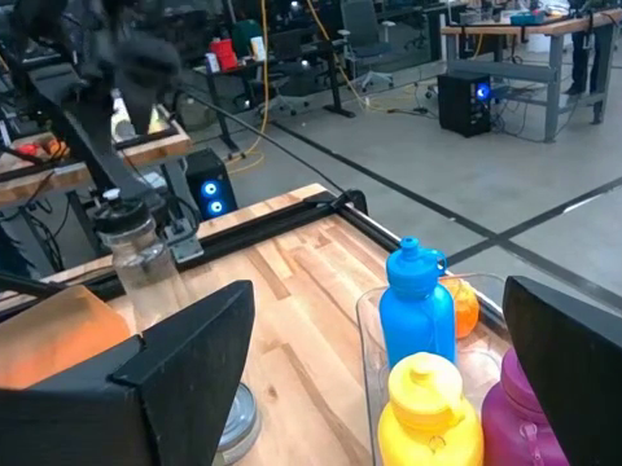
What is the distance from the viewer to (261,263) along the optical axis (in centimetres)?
78.1

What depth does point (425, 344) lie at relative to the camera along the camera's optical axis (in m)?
0.382

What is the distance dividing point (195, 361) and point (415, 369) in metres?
0.230

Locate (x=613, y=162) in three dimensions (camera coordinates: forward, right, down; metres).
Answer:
(2.711, 2.073, -0.485)

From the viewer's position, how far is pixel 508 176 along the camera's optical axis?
2.826 m

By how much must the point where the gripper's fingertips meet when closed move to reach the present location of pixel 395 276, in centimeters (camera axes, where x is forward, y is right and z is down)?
(26.7, 5.6, 2.0)

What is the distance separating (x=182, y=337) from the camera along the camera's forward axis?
7.7cm

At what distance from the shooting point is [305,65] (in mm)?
4100

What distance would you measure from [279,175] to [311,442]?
119.85 inches

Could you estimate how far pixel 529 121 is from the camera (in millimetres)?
3287

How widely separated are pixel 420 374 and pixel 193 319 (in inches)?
8.99

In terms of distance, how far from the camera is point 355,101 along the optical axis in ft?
15.890

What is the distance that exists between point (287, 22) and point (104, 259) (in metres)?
3.437

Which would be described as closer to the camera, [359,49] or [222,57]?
[222,57]

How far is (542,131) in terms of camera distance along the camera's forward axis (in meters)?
3.204

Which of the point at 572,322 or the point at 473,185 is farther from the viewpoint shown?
the point at 473,185

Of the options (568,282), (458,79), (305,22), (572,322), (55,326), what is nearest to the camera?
(572,322)

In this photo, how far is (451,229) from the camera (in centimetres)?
241.2

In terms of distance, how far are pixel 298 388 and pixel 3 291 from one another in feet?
2.237

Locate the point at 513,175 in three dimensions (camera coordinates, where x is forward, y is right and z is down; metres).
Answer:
(2.831, 1.412, -0.401)

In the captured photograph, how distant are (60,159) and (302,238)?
1126 mm

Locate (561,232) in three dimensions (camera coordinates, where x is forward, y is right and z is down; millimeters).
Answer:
(2185, 1364, -3)

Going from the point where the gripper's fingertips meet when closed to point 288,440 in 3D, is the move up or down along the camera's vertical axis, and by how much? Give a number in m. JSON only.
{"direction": "down", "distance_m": 0.205}

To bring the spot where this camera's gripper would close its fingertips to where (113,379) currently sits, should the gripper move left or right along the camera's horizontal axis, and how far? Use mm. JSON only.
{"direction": "left", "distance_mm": 49}

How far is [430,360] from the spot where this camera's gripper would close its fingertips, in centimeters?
20.3

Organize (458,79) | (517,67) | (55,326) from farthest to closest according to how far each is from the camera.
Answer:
(458,79) → (517,67) → (55,326)

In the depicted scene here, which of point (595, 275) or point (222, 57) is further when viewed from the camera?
point (222, 57)
